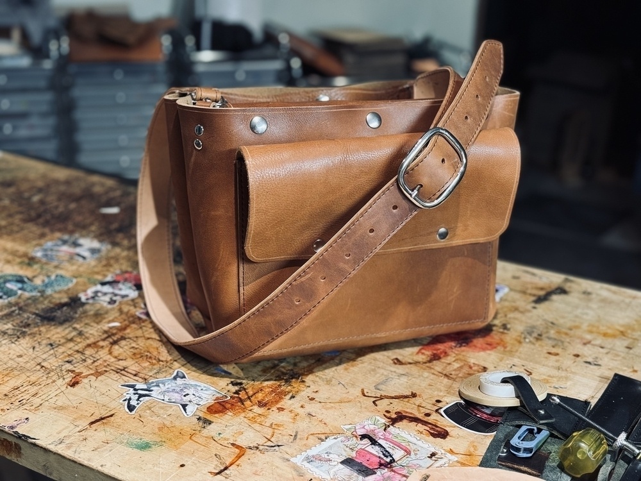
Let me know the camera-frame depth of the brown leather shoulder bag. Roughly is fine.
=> The depth is 1113 millimetres.
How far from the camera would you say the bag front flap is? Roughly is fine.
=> Somewhere near 1111 millimetres.
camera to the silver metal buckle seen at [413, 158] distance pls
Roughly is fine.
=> Looks like 1088 millimetres.
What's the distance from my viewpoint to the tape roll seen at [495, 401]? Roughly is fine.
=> Its depth is about 1067 millimetres.
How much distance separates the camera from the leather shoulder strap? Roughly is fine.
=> 1089 millimetres or so.
